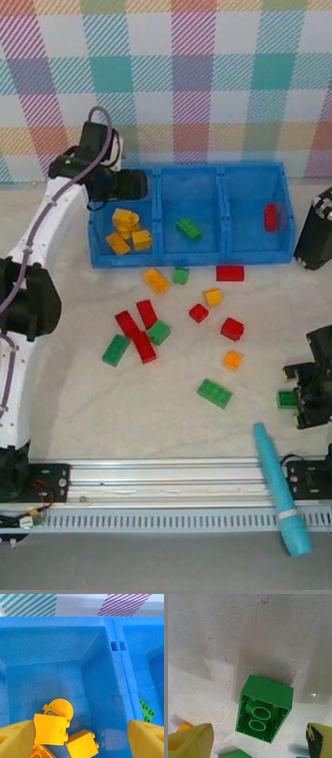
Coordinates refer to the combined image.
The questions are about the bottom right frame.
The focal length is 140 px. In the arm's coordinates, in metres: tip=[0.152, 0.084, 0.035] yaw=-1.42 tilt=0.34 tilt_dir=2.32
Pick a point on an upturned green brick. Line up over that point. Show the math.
Upturned green brick: pixel (264, 707)
Going straight down, the gripper lands at: (261, 721)
Error right in the image ≈ 0.001 m
Error up in the image ≈ 0.015 m
Image right, in the arm's axes = (cos(yaw), sin(yaw)) = (cos(-1.42), sin(-1.42)) = (0.150, -0.989)
Image up, in the arm's axes = (-sin(yaw), cos(yaw)) = (0.989, 0.150)
Move = error right * image right + error up * image up = 0.001 * (0.150, -0.989) + 0.015 * (0.989, 0.150) = (0.015, 0.001) m
Target = tip + move = (0.152, 0.084) + (0.015, 0.001) = (0.167, 0.085) m
Length of the move = sqrt(0.015^2 + 0.001^2) = 0.015 m
Already lined up (within 0.02 m)? 0.015 < 0.02, so yes
